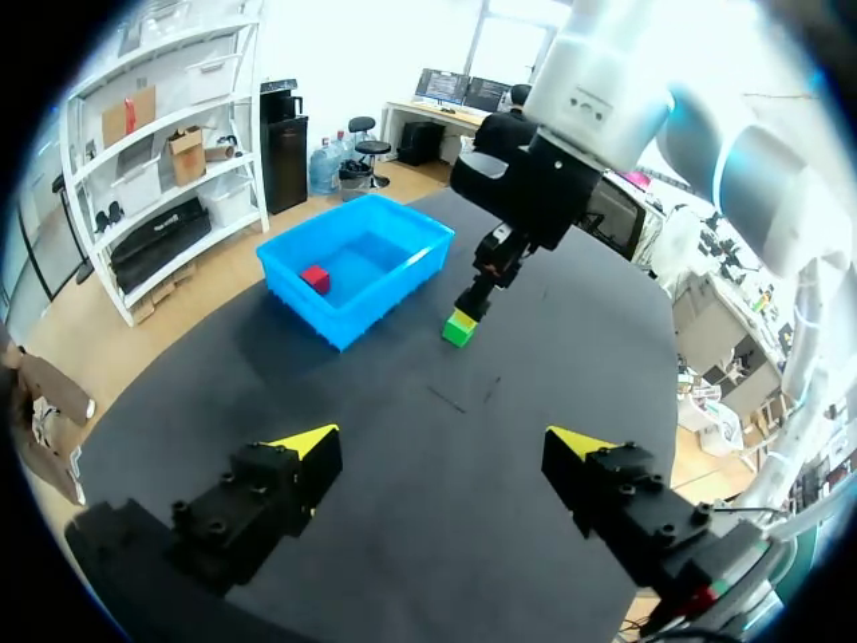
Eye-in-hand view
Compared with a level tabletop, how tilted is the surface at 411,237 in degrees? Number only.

88

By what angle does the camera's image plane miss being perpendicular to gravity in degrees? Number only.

42

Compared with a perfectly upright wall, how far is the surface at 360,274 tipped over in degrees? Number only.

88

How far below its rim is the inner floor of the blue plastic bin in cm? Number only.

7

